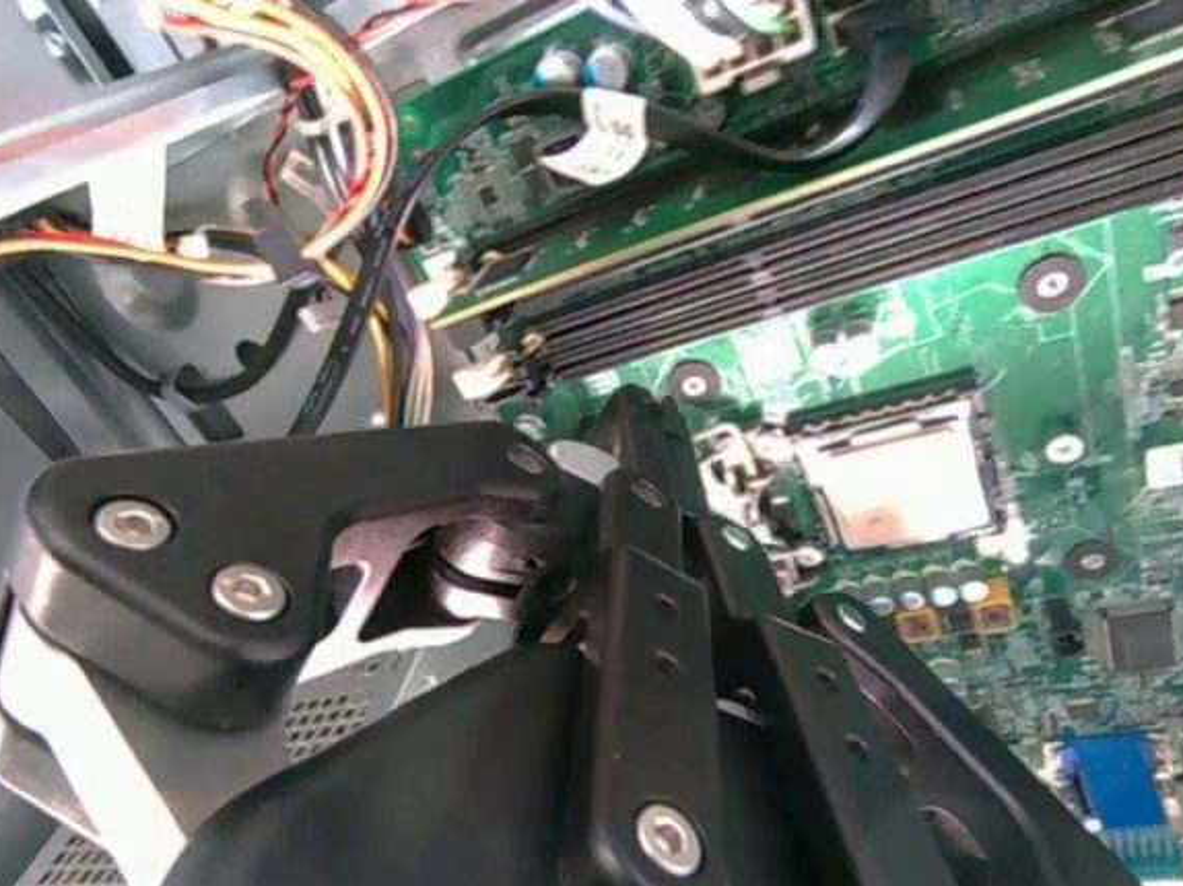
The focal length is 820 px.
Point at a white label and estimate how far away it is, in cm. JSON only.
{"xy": [609, 153], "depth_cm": 14.8}
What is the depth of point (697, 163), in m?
0.16
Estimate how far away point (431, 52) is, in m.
0.17
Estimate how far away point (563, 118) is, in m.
0.16
